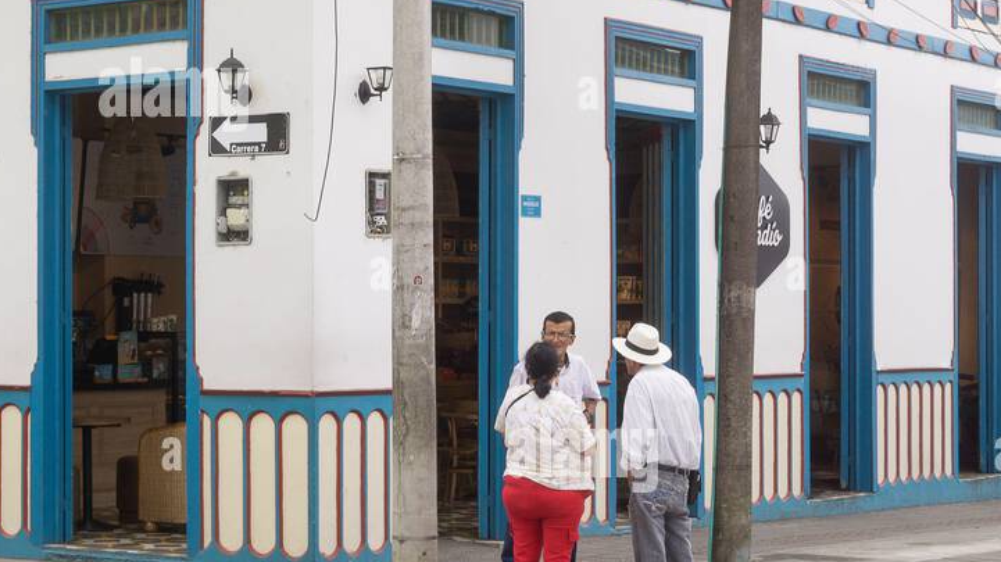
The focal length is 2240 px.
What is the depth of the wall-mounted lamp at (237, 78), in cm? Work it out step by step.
Endpoints: (232, 50), (247, 106)
Physical size ~ 36.6 cm
Size in the image = sqrt((247 - 232)**2 + (106 - 50)**2) = 58 px
Depth = focal length * physical size / size in the image = 2240 * 36.6 / 58 = 1413.5 cm
